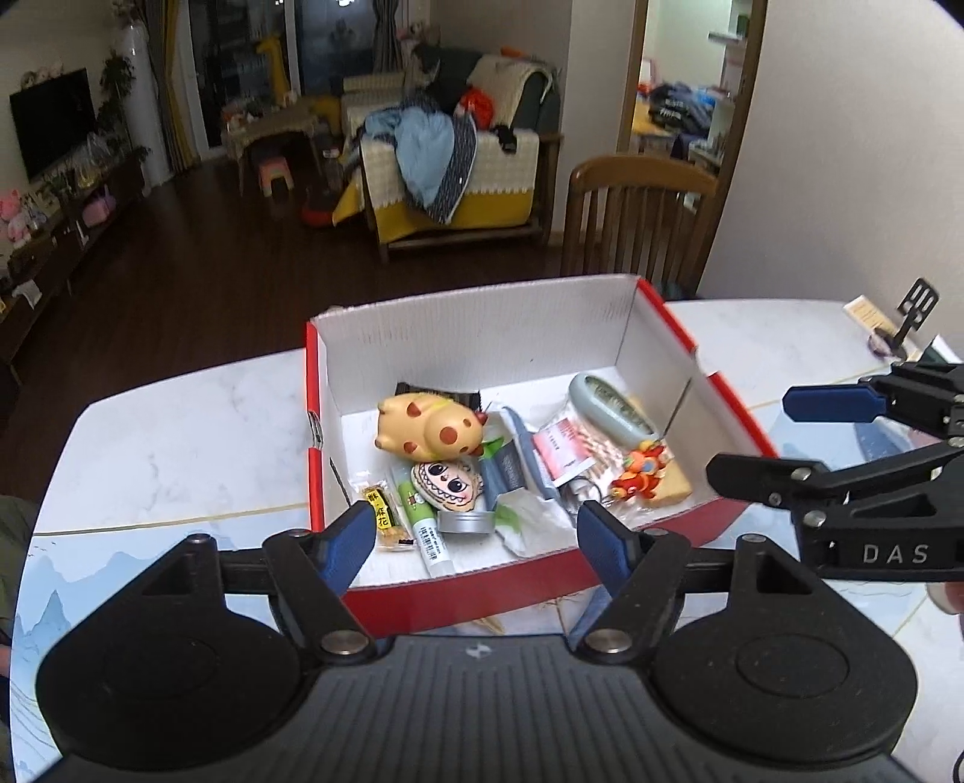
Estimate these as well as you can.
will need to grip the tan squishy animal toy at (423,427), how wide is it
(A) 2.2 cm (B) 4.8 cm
B
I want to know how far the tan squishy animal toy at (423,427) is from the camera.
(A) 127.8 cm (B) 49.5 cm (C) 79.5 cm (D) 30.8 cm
D
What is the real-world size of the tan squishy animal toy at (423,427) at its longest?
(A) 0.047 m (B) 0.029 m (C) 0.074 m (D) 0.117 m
C
